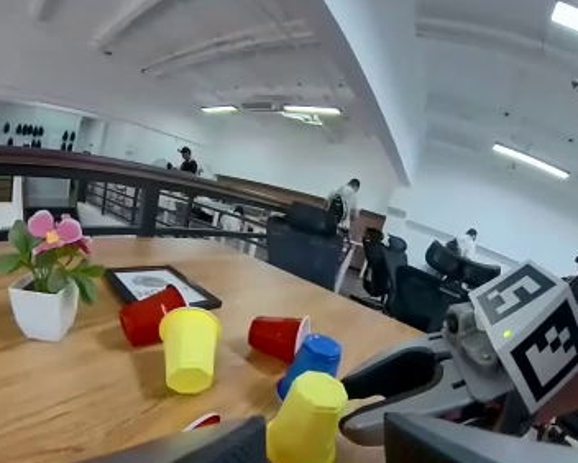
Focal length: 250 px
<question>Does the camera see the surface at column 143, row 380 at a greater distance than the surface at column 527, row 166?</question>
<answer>no</answer>
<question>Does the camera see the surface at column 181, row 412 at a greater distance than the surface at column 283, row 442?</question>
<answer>yes</answer>
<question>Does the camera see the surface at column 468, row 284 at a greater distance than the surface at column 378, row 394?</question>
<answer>yes</answer>
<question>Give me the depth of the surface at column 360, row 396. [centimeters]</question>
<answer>Depth: 19.6 centimeters.</answer>
